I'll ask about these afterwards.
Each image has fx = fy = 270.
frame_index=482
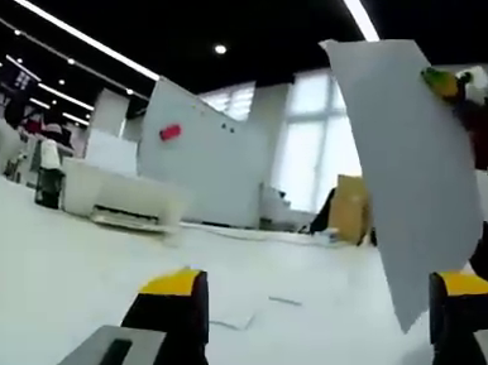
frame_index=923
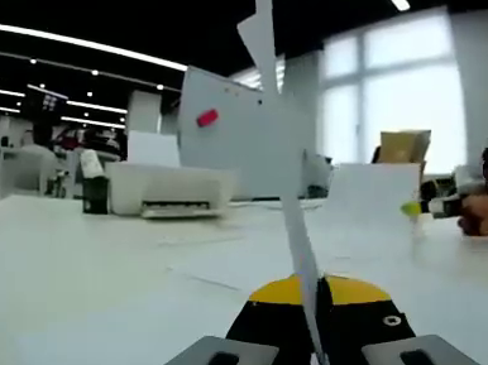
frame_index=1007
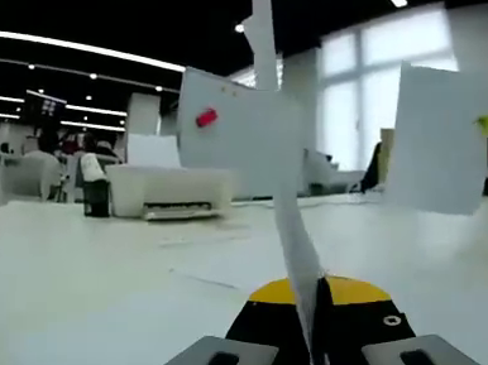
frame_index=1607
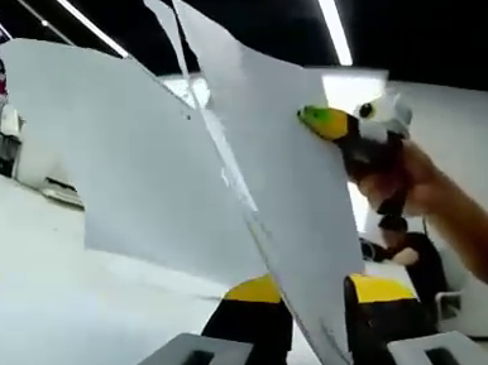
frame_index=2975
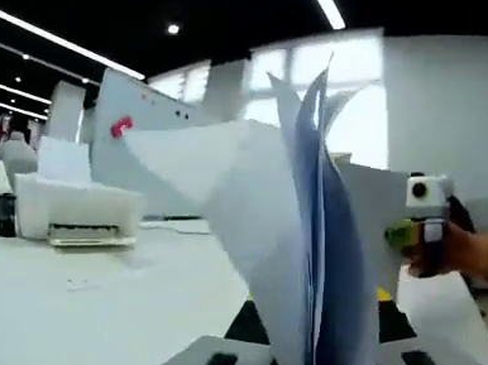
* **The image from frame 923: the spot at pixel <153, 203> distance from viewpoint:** 80 cm
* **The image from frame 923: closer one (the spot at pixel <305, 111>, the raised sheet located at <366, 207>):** the raised sheet located at <366, 207>
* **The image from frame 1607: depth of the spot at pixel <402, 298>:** 8 cm
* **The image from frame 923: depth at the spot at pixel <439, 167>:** 194 cm
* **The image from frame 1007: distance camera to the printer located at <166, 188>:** 79 cm
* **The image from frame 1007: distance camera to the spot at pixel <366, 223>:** 67 cm
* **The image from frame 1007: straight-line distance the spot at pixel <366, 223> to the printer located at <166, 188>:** 59 cm
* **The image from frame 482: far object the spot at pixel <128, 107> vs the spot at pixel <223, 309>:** the spot at pixel <128, 107>
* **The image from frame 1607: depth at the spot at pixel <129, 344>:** 21 cm
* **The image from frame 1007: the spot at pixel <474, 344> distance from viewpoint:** 12 cm
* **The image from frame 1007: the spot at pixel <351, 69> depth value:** 268 cm
